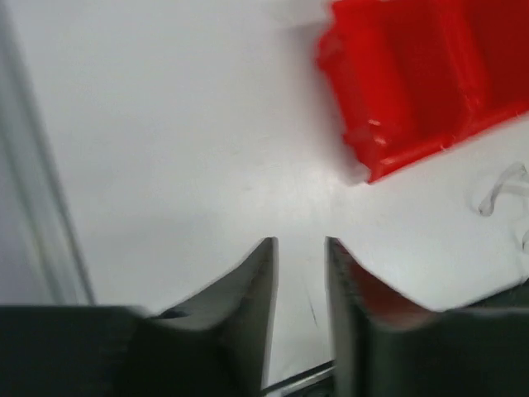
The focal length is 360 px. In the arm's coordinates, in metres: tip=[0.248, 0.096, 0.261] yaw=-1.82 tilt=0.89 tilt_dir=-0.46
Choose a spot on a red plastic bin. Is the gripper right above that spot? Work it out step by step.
Red plastic bin: at (440, 66)
Going straight down, the gripper lands at: (251, 215)
Offset right in the image ≈ 0.212 m
Offset up in the image ≈ 0.172 m
Image right, in the arm's axes = (cos(yaw), sin(yaw)) = (cos(-1.82), sin(-1.82)) = (-0.247, -0.969)
Image up, in the arm's axes = (-sin(yaw), cos(yaw)) = (0.969, -0.247)
Move = offset right * image right + offset up * image up = 0.212 * (-0.247, -0.969) + 0.172 * (0.969, -0.247) = (0.114, -0.248) m
Target = tip + move = (0.248, 0.096) + (0.114, -0.248) = (0.362, -0.152) m
Distance to move = sqrt(0.114^2 + (-0.248)^2) = 0.273 m
Lined up (within 0.02 m)? 0.273 >= 0.02, so no
